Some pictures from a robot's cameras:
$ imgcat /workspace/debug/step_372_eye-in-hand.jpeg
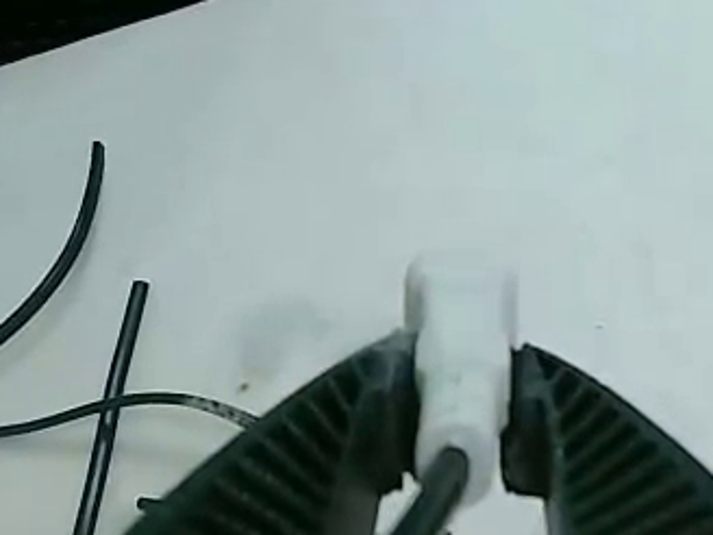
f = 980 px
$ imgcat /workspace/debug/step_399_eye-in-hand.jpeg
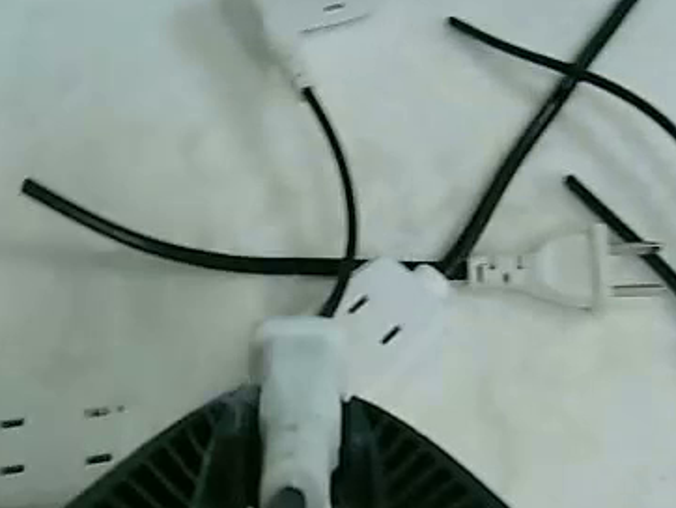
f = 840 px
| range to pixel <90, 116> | 27 cm |
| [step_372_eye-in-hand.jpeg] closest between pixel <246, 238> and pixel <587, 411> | pixel <587, 411> |
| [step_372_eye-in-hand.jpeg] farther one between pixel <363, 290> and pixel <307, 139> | pixel <307, 139> |
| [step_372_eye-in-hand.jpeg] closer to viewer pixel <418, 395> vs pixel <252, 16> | pixel <418, 395> |
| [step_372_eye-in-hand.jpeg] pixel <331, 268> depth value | 32 cm |
